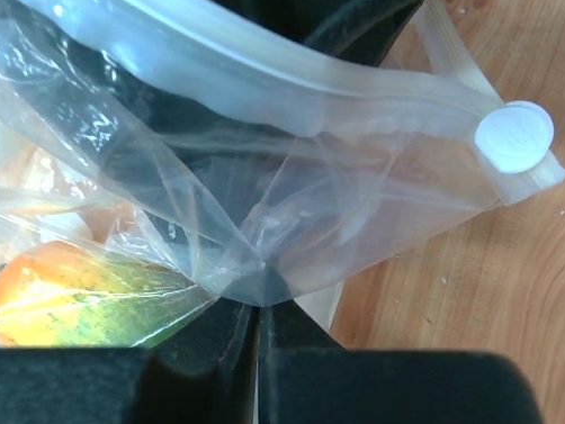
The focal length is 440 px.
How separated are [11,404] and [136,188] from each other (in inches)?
3.33

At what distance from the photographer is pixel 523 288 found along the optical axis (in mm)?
166

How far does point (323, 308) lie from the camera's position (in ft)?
0.597

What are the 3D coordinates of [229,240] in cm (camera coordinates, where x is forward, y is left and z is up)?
(11.4, 1.4, -0.7)

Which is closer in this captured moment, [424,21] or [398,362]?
[398,362]

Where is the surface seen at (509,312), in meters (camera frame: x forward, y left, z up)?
(0.168, -0.088, -0.039)

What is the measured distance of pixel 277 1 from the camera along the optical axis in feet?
0.220

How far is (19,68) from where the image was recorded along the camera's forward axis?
0.092 m

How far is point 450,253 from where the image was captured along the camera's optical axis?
173 millimetres

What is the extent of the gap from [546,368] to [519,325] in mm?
19

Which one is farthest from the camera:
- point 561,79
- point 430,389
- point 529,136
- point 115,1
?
point 561,79

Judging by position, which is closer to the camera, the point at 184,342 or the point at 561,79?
the point at 184,342

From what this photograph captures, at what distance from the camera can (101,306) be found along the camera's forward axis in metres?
0.168

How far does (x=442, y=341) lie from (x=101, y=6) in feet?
0.537

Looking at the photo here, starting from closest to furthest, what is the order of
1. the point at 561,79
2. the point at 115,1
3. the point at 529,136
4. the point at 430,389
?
1. the point at 430,389
2. the point at 115,1
3. the point at 529,136
4. the point at 561,79

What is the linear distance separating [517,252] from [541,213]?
0.017 metres

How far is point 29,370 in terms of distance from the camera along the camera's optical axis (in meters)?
0.032

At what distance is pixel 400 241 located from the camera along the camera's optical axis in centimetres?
17.4

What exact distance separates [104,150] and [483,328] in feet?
0.496

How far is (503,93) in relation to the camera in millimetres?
166

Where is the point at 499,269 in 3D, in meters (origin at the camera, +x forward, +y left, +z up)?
(0.168, -0.084, -0.022)

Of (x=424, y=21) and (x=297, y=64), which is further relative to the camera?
(x=424, y=21)

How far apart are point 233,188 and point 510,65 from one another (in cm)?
12.4
